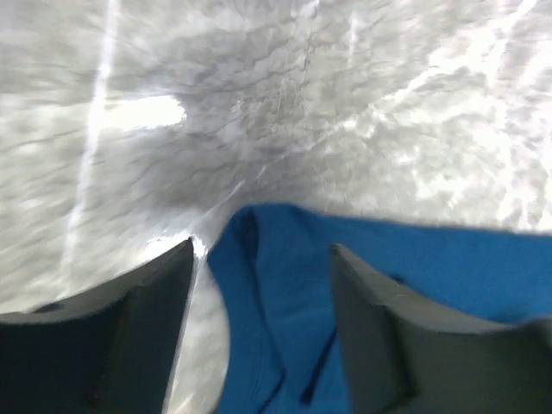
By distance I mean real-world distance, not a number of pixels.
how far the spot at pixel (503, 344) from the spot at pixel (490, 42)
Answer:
22.9 centimetres
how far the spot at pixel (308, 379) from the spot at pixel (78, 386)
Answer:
22.0 centimetres
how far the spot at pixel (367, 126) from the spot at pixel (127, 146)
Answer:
14.1 centimetres
